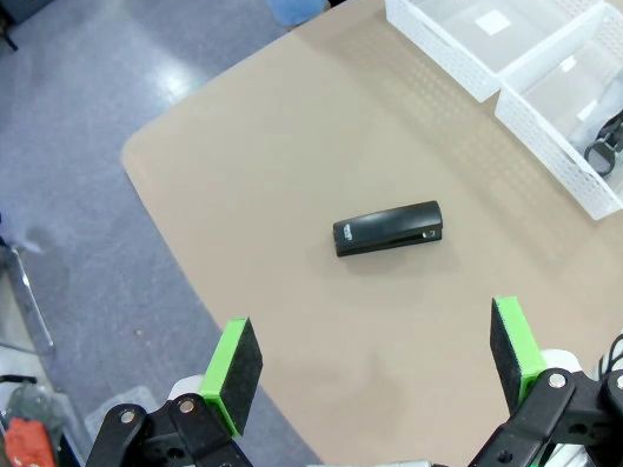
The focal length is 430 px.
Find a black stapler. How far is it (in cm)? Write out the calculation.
Location: (411, 225)
Edges: (335, 237), (440, 219)
Size in the image = sqrt((440 - 335)^2 + (237 - 219)^2) = 107 px
Real size: about 11.1 cm
Distance from the camera = focal length * real size / size in the image = 430 * 11.1 / 107 = 44.6 cm
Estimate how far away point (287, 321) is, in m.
0.45
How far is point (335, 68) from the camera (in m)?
0.57
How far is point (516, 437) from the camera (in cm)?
7.3
